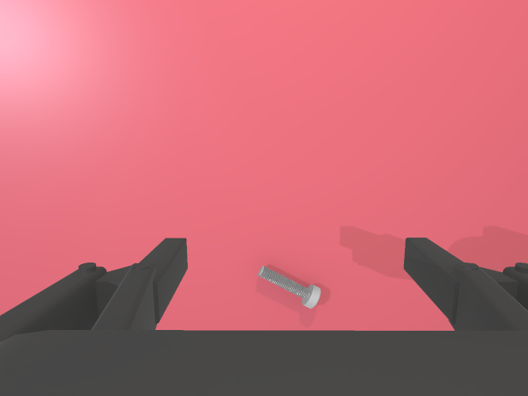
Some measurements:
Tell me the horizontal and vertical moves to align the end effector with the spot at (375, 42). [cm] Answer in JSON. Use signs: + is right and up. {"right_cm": 5.5, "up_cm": 9.3}
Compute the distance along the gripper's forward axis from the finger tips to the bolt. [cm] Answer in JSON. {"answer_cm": 11.3}
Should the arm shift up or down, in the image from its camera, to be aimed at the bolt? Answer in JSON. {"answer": "down"}
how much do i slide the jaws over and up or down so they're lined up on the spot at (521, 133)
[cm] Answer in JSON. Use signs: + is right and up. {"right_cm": 15.3, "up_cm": 3.8}
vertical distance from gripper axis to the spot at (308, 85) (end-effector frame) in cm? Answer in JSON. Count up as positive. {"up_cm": 6.8}
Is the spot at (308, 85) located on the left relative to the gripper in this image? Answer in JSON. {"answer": false}
